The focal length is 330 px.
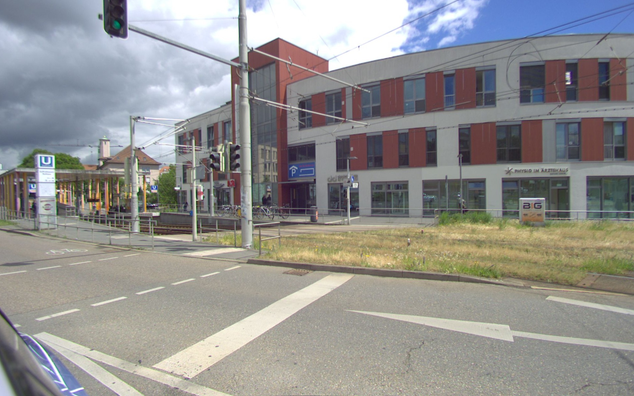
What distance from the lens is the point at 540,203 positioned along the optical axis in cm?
1700

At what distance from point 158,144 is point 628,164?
99.5ft

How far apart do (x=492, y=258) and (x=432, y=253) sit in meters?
1.57

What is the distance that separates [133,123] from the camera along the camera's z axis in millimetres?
17036

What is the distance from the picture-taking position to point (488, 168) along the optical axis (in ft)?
78.0

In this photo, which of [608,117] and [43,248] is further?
[608,117]

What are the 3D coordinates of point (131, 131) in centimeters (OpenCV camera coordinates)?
(-962, -334, 1695)

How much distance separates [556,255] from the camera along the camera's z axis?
27.1 ft

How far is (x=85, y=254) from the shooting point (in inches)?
400

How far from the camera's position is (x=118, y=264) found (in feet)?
27.1

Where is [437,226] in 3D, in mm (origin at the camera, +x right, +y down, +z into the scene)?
(6367, 1488, 17642)

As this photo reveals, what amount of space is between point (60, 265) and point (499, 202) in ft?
81.4

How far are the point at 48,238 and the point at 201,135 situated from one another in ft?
97.2

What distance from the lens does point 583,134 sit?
2283 cm

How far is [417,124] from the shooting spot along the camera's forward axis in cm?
2524

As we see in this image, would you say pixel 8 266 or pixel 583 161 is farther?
pixel 583 161

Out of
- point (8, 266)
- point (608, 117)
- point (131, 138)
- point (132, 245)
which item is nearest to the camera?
point (8, 266)

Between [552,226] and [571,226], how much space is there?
2.72 ft

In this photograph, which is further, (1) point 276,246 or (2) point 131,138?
(2) point 131,138

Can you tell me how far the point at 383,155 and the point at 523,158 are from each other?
31.7 feet

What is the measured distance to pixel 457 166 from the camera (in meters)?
24.3

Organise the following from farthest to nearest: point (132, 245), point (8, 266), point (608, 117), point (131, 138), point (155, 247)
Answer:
point (608, 117) > point (131, 138) > point (132, 245) > point (155, 247) > point (8, 266)

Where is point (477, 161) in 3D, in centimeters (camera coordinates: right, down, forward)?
(1154, -256, 2401)
